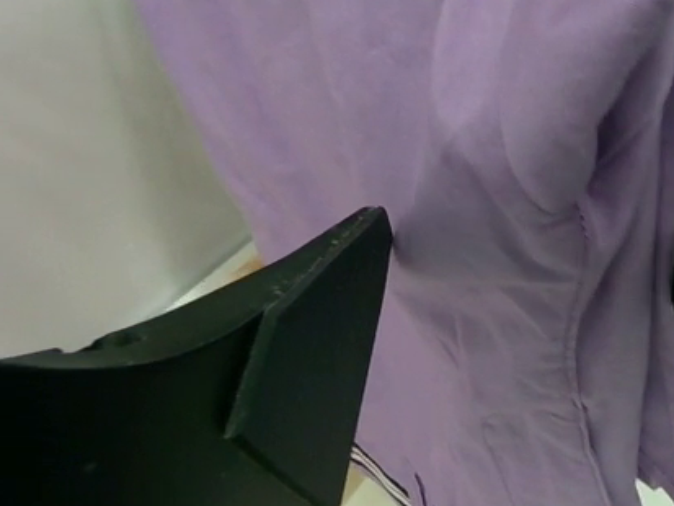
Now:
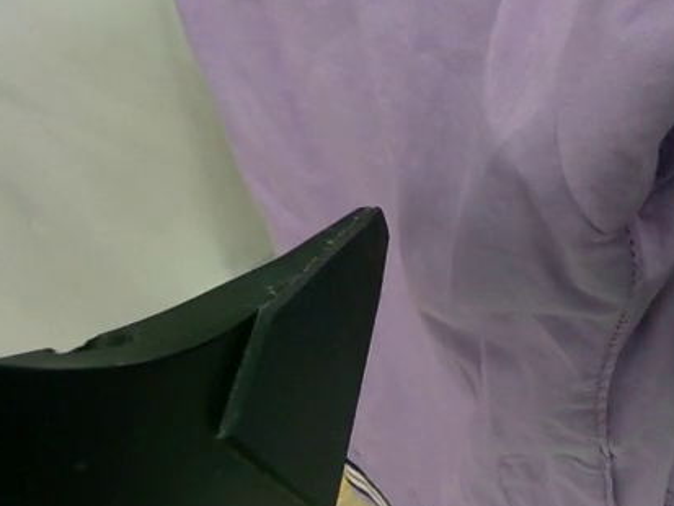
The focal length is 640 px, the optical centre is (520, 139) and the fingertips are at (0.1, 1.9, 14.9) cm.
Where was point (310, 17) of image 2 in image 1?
[264, 13]
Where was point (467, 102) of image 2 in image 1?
[417, 95]
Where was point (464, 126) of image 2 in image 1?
[415, 119]
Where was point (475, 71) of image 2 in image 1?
[423, 66]
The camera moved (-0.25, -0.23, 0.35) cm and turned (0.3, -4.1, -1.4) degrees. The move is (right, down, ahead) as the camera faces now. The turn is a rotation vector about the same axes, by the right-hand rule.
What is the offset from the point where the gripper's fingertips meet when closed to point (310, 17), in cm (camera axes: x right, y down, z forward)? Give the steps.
Same point in image 1: (264, 13)
Lens distortion: small
Without the rotation = (264, 13) rotated by (-0.3, 4.1, 1.4) degrees = (319, 14)
Disparity in x = 319 − 310 = 9 px, too small to triangulate
Estimated depth ≈ 18.2 cm
Right of the camera = (x − centre x) × depth ÷ focal length = (310 − 520) × 18.2 ÷ 640 = -6.0 cm
Down from the camera = (y − centre y) × depth ÷ focal length = (17 − 139) × 18.2 ÷ 640 = -3.5 cm
Offset = (right, down, depth) − fingertips = (-6.0, -3.5, 18.2) − (0.1, 1.9, 14.9) = (-6.1, -5.4, 3.3) cm
Between the fingers? no
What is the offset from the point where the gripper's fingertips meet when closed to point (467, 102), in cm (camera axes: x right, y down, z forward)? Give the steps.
Same point in image 1: (417, 95)
Lens distortion: small
Without the rotation = (417, 95) rotated by (-0.3, 4.1, 1.4) degrees = (465, 97)
Disparity in y = 97 − 102 = -5 px, too small to triangulate
Estimated depth ≈ 13.3 cm
Right of the camera = (x − centre x) × depth ÷ focal length = (467 − 520) × 13.3 ÷ 640 = -1.1 cm
Down from the camera = (y − centre y) × depth ÷ focal length = (102 − 139) × 13.3 ÷ 640 = -0.8 cm
Offset = (right, down, depth) − fingertips = (-1.1, -0.8, 13.3) − (0.1, 1.9, 14.9) = (-1.2, -2.7, -1.6) cm
Between the fingers? no
